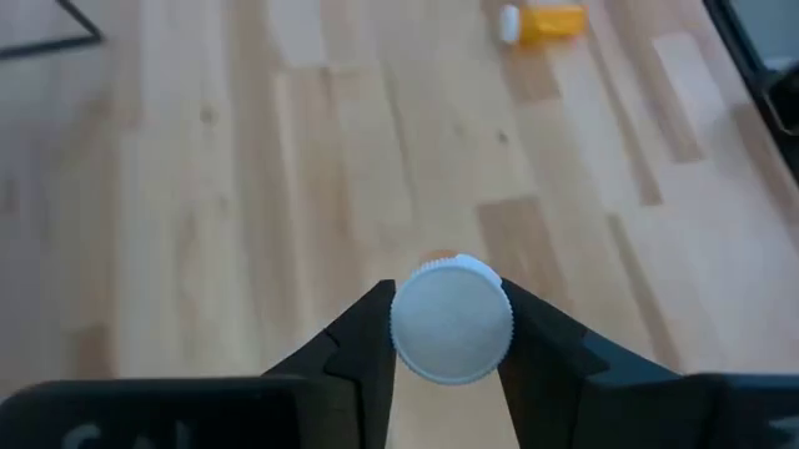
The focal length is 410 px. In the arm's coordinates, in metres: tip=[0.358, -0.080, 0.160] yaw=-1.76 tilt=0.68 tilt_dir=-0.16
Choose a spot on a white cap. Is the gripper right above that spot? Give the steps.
White cap: at (451, 306)
Spot straight below the gripper: (441, 298)
Offset right in the picture ≈ 0.001 m
Offset up in the picture ≈ -0.005 m
Picture right, in the arm's axes = (cos(yaw), sin(yaw)) = (cos(-1.76), sin(-1.76)) = (-0.188, -0.982)
Picture up, in the arm's axes = (-sin(yaw), cos(yaw)) = (0.982, -0.188)
Move = offset right × picture right + offset up × picture up = 0.001 × (-0.188, -0.982) + (-0.005) × (0.982, -0.188) = (-0.005, 0.000) m
Target = tip + move = (0.358, -0.080) + (-0.005, 0.000) = (0.353, -0.080) m
Distance to move = √((-0.005)² + 0.000²) = 0.005 m
Lined up (within 0.02 m)? 0.005 < 0.02, so yes
